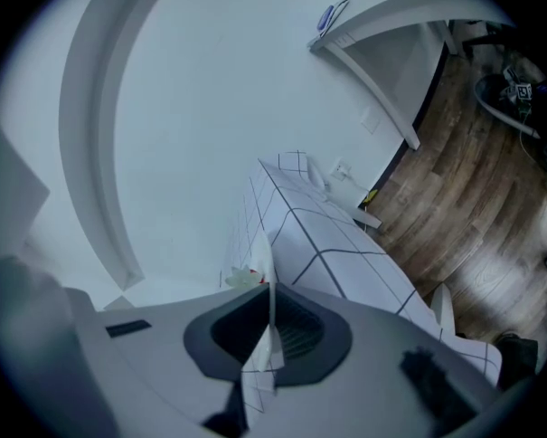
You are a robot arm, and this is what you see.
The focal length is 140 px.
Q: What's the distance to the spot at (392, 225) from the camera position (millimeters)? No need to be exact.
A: 601 millimeters.
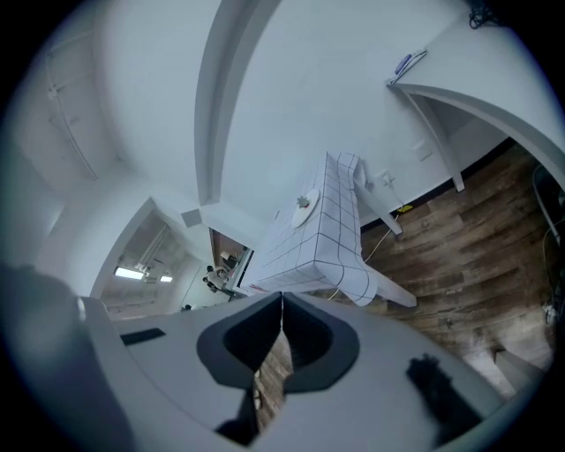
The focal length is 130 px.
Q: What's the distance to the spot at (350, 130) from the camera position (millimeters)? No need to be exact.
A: 519 millimeters.
